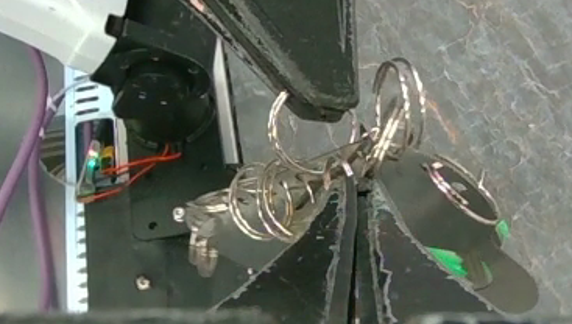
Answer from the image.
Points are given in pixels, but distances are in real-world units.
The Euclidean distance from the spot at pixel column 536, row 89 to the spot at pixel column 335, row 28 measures 0.417m.
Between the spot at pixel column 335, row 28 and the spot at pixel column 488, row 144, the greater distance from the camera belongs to the spot at pixel column 488, row 144.
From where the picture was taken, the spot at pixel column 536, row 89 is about 0.534m away.
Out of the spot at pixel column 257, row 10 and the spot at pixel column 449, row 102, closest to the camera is the spot at pixel column 257, row 10.
